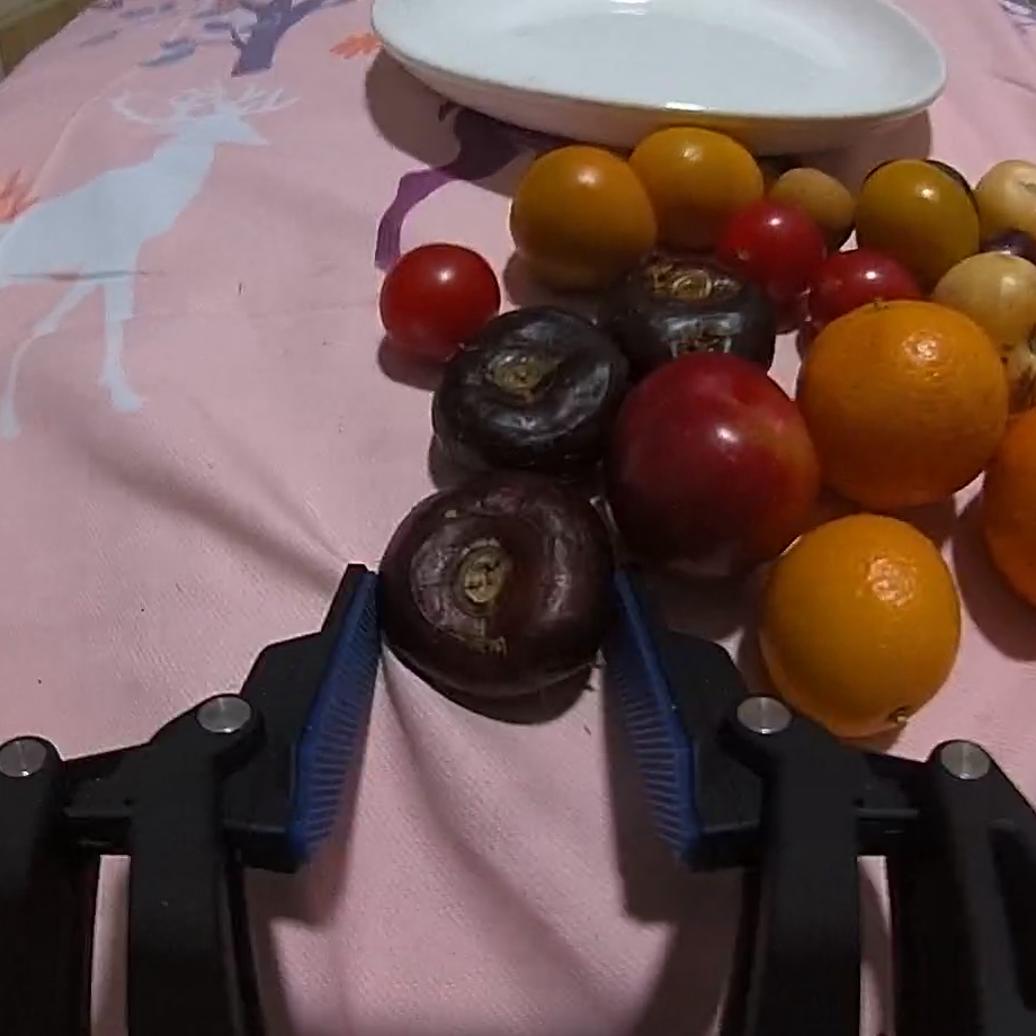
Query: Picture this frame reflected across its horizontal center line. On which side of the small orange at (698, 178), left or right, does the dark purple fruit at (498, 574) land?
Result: left
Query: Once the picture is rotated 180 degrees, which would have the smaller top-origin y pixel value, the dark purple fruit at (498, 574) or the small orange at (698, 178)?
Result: the dark purple fruit
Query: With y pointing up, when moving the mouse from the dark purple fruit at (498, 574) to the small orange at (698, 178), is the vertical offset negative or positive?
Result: positive
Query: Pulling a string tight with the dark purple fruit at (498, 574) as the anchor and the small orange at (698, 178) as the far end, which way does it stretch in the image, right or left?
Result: right
